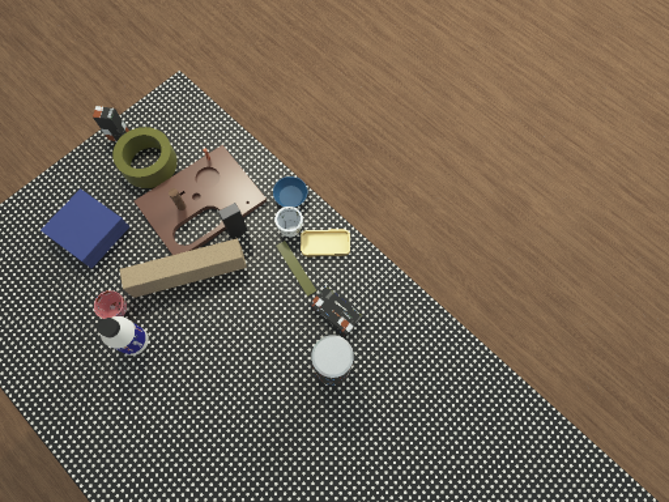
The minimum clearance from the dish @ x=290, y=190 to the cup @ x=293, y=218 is 1.1 centimetres.
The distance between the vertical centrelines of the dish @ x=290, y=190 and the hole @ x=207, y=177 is 17.0 centimetres.
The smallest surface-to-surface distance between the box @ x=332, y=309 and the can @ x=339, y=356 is 2.5 centimetres.
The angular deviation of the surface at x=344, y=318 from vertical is 90°.
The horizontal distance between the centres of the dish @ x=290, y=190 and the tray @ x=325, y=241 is 12.3 centimetres.
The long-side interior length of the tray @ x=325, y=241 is 8.9 centimetres.
